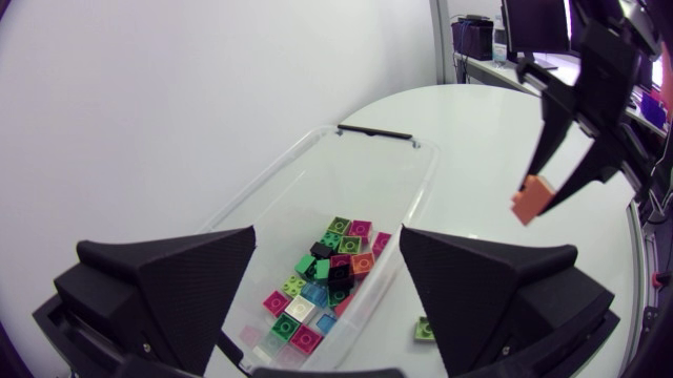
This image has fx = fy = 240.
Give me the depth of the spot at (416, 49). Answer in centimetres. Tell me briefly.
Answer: 106.0 cm or so.
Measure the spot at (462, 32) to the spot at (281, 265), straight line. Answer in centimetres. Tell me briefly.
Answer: Best guess: 139.1 cm.
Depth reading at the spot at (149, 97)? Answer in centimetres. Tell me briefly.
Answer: The spot at (149, 97) sits about 32.9 cm away.
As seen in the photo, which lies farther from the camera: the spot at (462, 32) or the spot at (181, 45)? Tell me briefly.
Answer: The spot at (462, 32) is further away.
